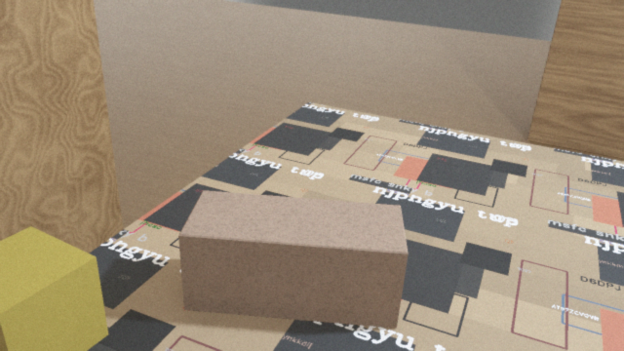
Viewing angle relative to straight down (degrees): 63°
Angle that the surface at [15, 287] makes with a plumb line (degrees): 90°
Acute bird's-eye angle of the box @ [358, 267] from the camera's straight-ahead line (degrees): 87°
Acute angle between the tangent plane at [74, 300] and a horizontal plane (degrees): 90°
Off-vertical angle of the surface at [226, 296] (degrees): 0°
